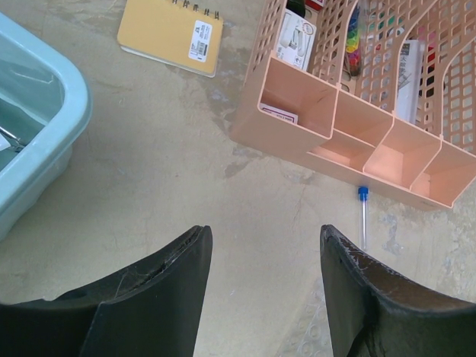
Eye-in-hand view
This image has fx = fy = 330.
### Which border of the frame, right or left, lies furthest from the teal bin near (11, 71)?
right

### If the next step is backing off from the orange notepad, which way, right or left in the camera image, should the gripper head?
right

